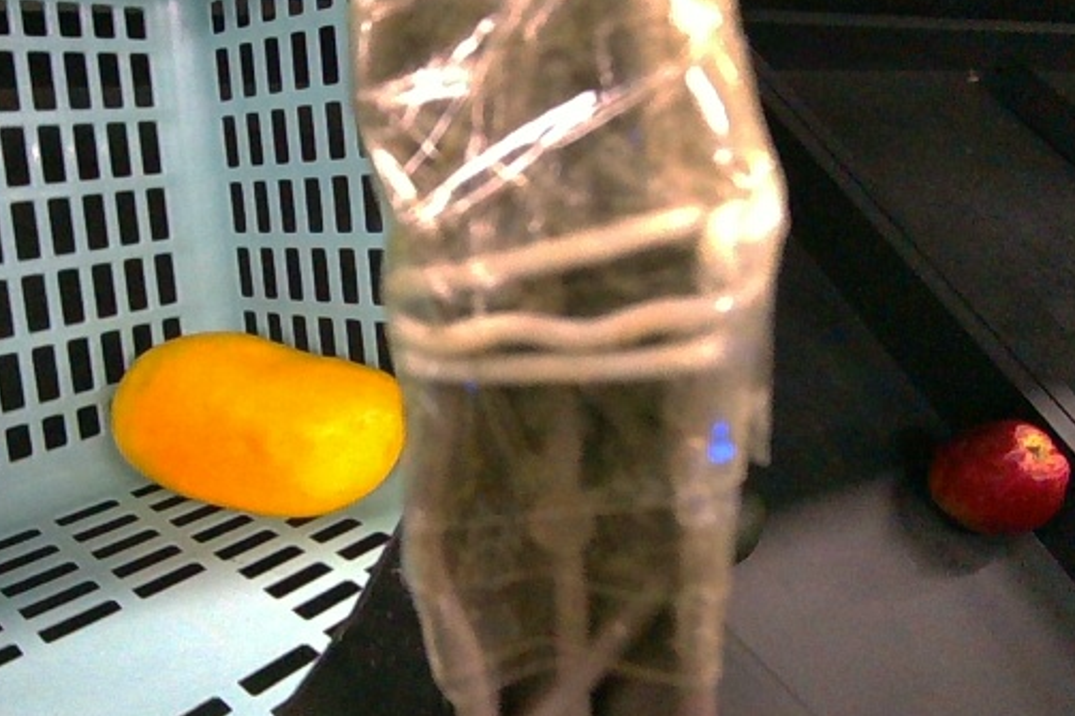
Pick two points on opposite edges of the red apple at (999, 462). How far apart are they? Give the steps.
True span ≈ 9.0 cm
Opposite edges: (999, 419), (999, 535)
Span in pixels = 535 - 419 = 116 px
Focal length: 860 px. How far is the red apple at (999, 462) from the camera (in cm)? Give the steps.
Distance from the camera = focal length · true span / span in pixels = 860 · 9.0 / 116 = 66.7 cm
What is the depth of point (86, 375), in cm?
32.3
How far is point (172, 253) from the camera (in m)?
0.338
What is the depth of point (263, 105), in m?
0.319
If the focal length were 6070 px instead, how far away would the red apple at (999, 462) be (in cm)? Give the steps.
Distance from the camera = focal length · true span / span in pixels = 6070 · 9.0 / 116 = 470.9 cm
